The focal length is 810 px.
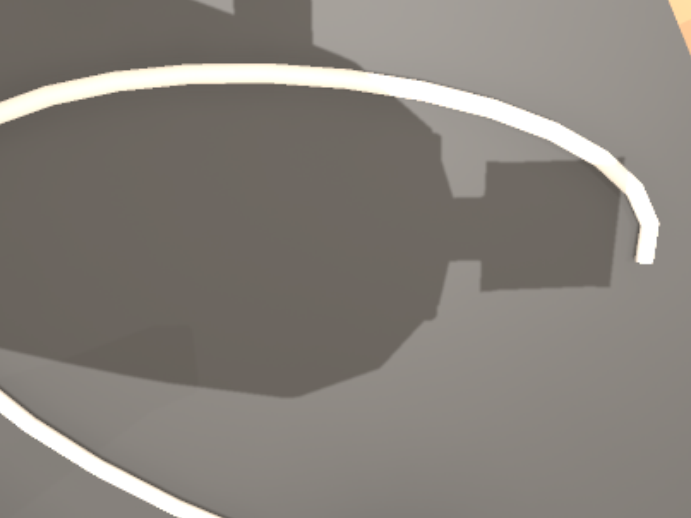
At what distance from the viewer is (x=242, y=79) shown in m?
0.17

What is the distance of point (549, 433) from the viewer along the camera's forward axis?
20.8cm

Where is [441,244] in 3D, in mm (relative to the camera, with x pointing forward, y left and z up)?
(189, -23, 3)

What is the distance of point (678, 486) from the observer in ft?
0.71

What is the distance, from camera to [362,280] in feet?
0.63

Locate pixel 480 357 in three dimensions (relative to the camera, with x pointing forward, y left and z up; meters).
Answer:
(0.200, -0.034, -0.025)

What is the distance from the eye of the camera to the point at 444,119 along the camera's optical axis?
18.0 cm

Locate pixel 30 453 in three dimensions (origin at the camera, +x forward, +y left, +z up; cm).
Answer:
(20.1, 8.0, -4.9)

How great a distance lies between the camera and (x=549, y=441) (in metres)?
0.21

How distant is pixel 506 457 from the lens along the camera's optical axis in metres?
0.21

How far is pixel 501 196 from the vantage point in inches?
7.35

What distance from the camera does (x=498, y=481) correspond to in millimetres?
212
